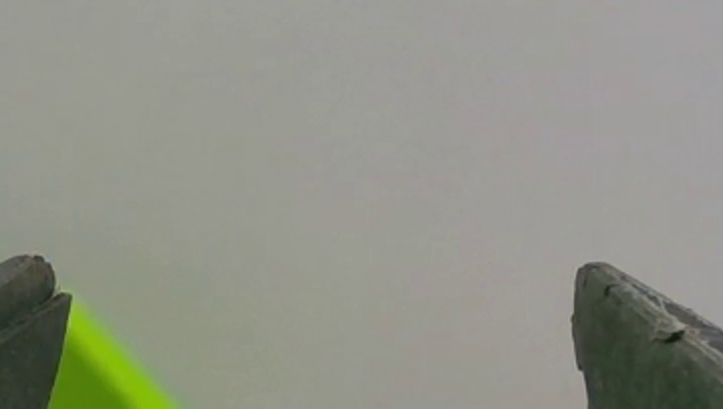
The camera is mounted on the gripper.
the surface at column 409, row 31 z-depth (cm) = 55.9
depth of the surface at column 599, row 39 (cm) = 58.1
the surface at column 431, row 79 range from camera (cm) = 57.7
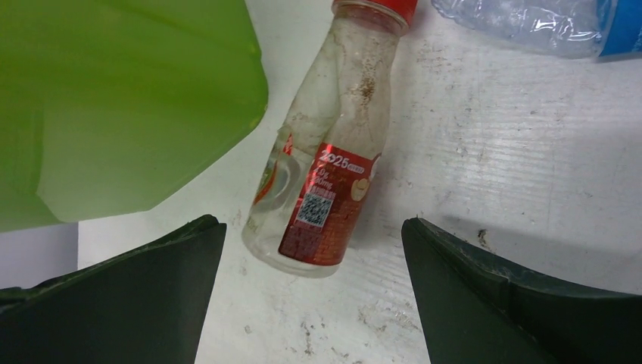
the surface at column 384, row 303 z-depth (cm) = 18.7
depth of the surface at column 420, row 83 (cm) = 17.1
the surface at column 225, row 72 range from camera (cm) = 20.5
